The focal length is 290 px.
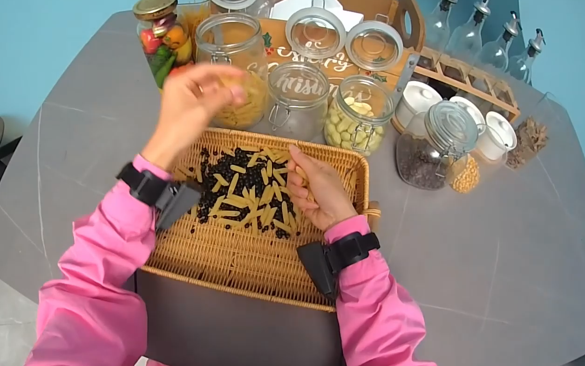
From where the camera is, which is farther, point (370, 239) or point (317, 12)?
point (317, 12)

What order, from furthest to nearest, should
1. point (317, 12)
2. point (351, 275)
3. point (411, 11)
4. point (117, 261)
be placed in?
1. point (411, 11)
2. point (317, 12)
3. point (351, 275)
4. point (117, 261)

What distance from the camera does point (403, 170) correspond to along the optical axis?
1.616 feet

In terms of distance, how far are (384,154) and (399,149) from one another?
34 mm

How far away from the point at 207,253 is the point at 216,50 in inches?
11.68

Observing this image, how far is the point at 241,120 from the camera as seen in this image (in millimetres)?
487

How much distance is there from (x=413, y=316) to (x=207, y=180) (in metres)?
0.365

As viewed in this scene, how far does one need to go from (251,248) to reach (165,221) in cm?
14.4

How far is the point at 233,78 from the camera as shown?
30.2 centimetres

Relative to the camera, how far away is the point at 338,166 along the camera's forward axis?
1.600 ft

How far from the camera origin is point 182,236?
416 millimetres

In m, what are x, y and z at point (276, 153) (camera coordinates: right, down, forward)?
(-0.026, -0.048, 0.465)

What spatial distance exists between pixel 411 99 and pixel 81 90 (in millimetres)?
758

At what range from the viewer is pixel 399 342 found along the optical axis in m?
0.276

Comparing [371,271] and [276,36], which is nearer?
[371,271]

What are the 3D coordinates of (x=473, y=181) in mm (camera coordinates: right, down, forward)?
(366, -6, 490)

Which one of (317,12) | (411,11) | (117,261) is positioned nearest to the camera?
(117,261)

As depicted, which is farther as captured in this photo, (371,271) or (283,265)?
(283,265)

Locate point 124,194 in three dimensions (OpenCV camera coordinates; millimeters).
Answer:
(-182, 12, 271)

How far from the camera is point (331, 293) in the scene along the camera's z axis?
0.343m

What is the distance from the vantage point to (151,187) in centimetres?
28.5

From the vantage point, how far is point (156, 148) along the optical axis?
0.912ft

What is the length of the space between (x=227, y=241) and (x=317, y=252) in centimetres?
14.6
